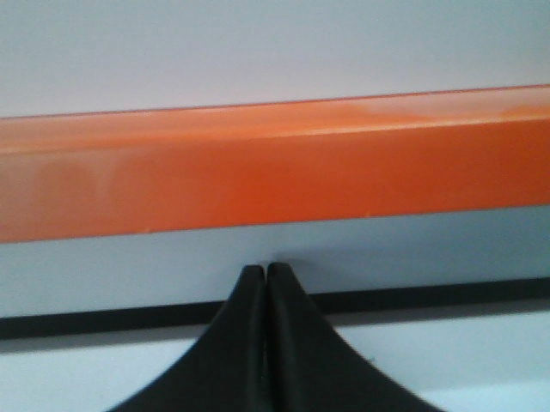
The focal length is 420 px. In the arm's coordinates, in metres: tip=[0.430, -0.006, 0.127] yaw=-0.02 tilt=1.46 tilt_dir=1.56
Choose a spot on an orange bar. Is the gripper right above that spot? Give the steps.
Orange bar: at (275, 164)
Where the gripper would land: (265, 292)
Error right in the picture: about 0.004 m
Error up in the picture: about -0.003 m
Picture right, in the arm's axes = (cos(yaw), sin(yaw)) = (cos(-0.02), sin(-0.02)) = (1.000, -0.020)
Picture up, in the arm's axes = (-sin(yaw), cos(yaw)) = (0.020, 1.000)
Move = error right * picture right + error up * picture up = 0.004 * (1.000, -0.020) + (-0.003) * (0.020, 1.000) = (0.004, -0.003) m
Target = tip + move = (0.430, -0.006) + (0.004, -0.003) = (0.434, -0.009) m
Length of the move = sqrt(0.004^2 + (-0.003)^2) = 0.005 m
Lined up (within 0.02 m)? 0.005 < 0.02, so yes
